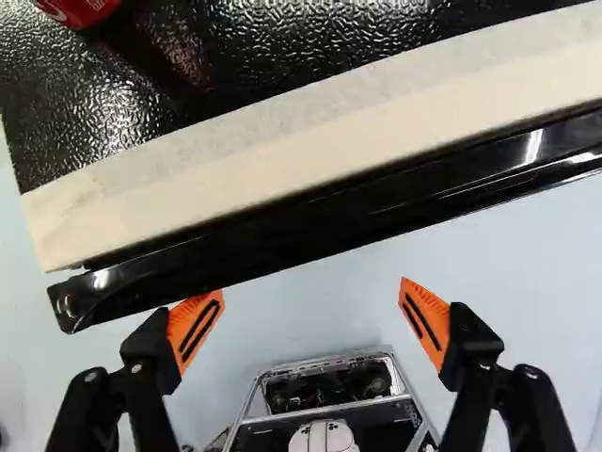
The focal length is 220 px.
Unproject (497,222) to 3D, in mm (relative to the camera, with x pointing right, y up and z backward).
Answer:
(761, 51, -903)

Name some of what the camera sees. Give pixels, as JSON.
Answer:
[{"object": "door", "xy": [282, 238]}]

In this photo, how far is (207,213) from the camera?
0.128m

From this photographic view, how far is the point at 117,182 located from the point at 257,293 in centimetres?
89.3

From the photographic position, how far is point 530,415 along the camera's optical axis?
8.9 cm

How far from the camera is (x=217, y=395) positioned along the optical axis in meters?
1.000

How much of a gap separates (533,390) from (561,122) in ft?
0.446

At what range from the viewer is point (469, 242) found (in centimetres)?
91.3

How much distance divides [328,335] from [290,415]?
36.1 centimetres

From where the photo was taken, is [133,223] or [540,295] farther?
[540,295]

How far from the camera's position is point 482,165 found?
12.1 cm

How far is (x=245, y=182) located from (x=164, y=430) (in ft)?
0.369

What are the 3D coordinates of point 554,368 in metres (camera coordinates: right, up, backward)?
(1.044, -0.567, -0.913)

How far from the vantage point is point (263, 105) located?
0.407 feet

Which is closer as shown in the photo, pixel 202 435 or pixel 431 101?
pixel 431 101

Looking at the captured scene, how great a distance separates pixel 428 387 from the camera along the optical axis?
3.092 feet

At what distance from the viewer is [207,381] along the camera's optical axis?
1001mm

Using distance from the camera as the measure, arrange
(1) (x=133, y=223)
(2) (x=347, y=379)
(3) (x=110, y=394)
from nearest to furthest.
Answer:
(3) (x=110, y=394) → (1) (x=133, y=223) → (2) (x=347, y=379)
